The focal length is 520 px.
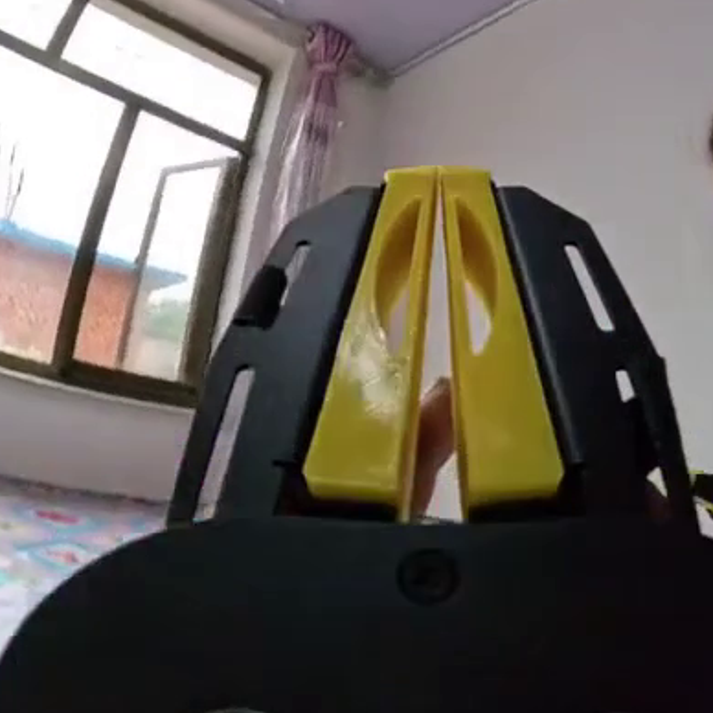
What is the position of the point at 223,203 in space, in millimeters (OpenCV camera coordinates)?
(-693, -737, 2527)

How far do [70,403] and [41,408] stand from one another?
4.75 inches

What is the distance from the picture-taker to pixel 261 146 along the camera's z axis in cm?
251.8

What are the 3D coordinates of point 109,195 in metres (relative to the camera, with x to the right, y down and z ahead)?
(-1.177, -0.664, 2.228)

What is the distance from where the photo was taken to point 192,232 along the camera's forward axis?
2527 millimetres

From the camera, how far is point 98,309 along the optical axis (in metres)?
2.28

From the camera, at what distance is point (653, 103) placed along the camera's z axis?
1502 mm

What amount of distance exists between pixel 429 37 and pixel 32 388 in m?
2.58

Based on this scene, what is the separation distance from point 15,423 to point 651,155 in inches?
100.98

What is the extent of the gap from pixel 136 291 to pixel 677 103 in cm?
245.5

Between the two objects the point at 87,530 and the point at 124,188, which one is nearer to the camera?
the point at 87,530

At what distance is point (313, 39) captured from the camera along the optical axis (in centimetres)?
243.0

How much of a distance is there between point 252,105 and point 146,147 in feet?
2.16

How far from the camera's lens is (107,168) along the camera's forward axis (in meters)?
2.21

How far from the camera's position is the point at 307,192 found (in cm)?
236.2

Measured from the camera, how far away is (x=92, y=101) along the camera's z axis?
6.990 feet

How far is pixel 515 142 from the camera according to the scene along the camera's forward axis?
6.587ft

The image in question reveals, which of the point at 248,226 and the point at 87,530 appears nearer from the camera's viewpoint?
the point at 87,530

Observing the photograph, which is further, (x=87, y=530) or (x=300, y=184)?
(x=300, y=184)

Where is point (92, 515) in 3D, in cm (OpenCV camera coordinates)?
(-92.4, 60.6, 175.9)

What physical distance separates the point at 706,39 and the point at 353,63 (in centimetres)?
191.5
